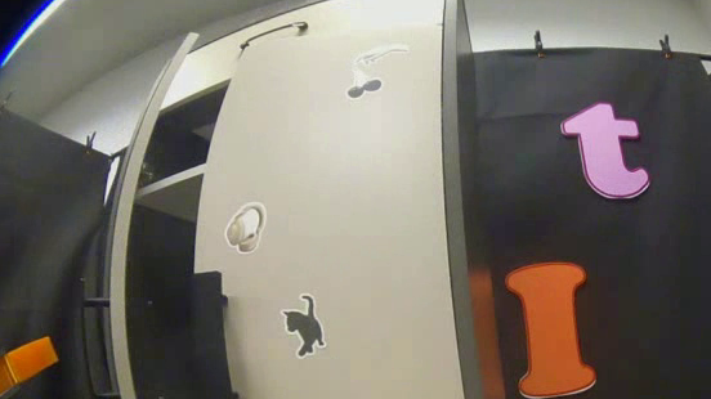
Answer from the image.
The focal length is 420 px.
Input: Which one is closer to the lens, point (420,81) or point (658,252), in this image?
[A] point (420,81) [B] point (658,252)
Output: A
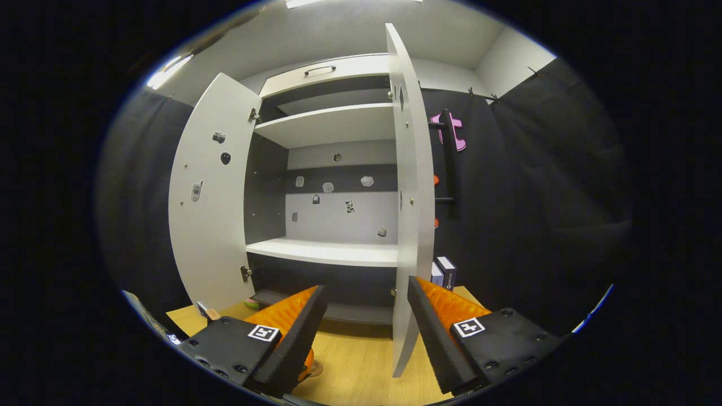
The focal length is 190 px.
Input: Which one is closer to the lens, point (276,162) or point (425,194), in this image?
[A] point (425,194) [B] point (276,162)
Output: A
